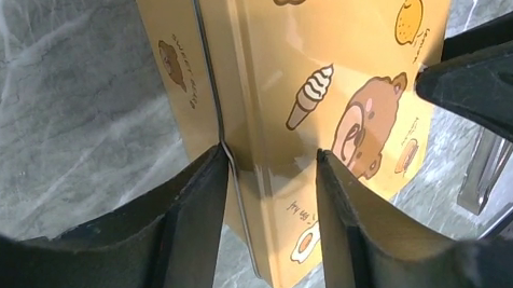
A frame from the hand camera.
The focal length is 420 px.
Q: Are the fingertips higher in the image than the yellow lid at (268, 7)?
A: No.
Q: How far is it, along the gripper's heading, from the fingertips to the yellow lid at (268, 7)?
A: The fingertips would draw even with the yellow lid at (268, 7) after a forward move of 1.0 centimetres.
